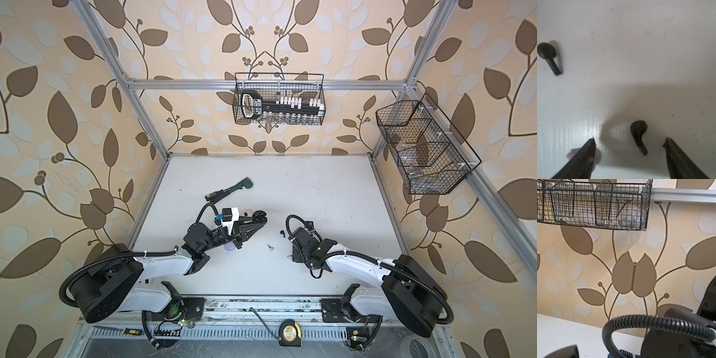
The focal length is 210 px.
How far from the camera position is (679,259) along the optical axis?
684mm

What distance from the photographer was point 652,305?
0.72 meters

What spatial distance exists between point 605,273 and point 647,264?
149mm

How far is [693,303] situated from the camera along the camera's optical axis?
0.69 meters

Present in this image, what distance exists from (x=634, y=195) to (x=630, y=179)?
95mm

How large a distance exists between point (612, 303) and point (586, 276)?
13.3 centimetres

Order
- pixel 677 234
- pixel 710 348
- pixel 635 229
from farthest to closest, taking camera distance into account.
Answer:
pixel 677 234, pixel 635 229, pixel 710 348

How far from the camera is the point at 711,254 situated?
665 millimetres

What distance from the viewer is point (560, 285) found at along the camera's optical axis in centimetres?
77.6

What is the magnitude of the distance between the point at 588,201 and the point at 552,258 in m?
0.25

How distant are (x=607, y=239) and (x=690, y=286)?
30.3 cm

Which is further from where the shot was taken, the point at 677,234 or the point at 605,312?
the point at 605,312

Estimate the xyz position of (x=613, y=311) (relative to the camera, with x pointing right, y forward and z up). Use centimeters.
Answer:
(-5.0, 74.8, -15.0)

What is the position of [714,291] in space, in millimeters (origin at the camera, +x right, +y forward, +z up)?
(99, 253, -27)

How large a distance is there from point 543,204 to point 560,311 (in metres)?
0.37

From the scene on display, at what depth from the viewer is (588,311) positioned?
767 millimetres

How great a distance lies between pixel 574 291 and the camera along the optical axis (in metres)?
0.77

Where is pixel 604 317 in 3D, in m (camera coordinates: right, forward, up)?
(-0.083, 0.758, -0.172)

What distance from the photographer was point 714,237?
65.8 centimetres

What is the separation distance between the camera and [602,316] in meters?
0.76

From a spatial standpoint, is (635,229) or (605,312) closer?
(635,229)

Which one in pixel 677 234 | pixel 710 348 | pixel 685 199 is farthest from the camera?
pixel 677 234

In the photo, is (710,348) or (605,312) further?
(605,312)
